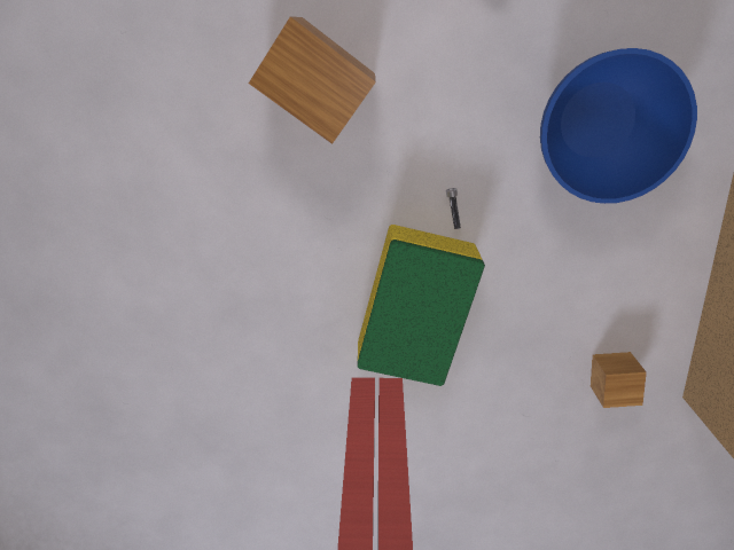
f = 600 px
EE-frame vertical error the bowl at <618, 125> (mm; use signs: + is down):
-8
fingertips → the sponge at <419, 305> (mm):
284
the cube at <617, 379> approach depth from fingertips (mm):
275
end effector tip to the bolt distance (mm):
301
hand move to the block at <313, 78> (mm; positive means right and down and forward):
[-36, -43, 237]
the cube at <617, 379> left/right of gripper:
right
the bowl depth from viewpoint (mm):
392
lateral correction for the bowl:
right
